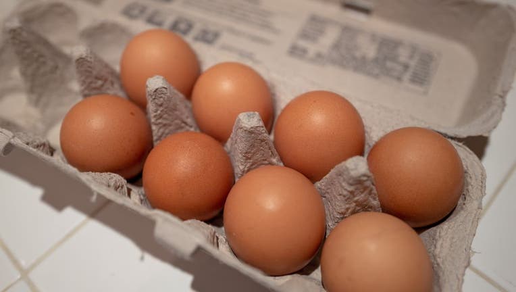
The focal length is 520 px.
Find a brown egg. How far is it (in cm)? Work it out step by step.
Position in the image: (274, 220)
Edges: (261, 167), (289, 272)
Size in pixels = sqrt((289 - 261)**2 + (272 - 167)**2) = 109 px
True size ~ 4.7 cm
Depth = focal length * true size / size in pixels = 520 * 4.7 / 109 = 22.4 cm
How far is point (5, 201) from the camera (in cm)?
29.5
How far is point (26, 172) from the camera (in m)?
0.305
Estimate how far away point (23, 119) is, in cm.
30.9
